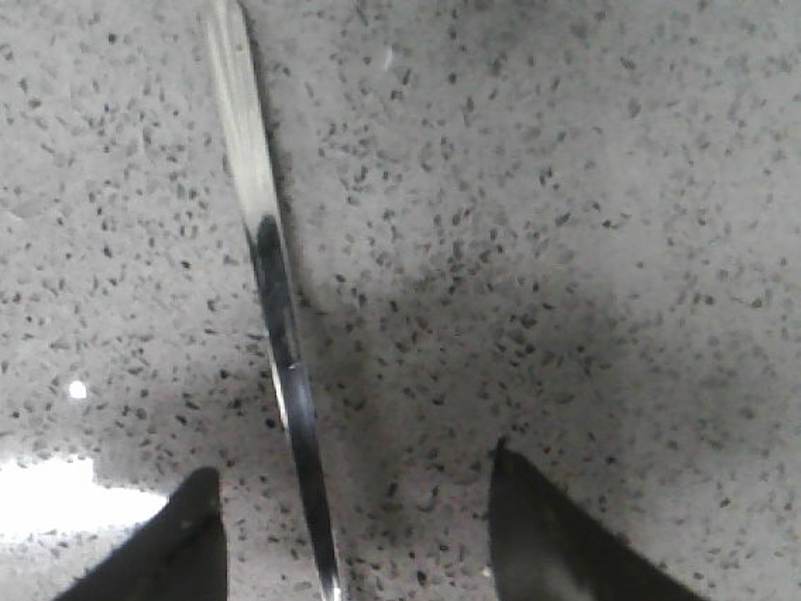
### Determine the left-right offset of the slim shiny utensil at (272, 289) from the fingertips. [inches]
0.7 in left, more or less.

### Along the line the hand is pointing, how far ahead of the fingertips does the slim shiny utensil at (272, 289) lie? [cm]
About 4.3 cm, forward only.

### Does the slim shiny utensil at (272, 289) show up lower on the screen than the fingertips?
No.

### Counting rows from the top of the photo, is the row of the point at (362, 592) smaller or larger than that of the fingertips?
The row number is larger for the point at (362, 592).

